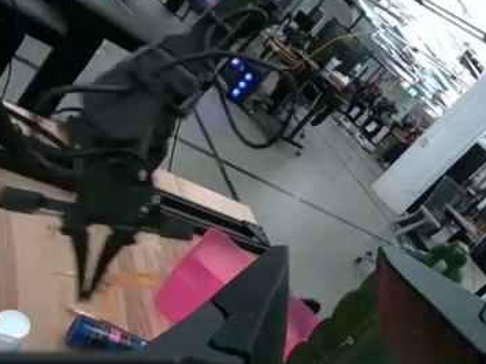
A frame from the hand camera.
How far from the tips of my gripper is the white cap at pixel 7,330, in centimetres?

About 34.2 cm.

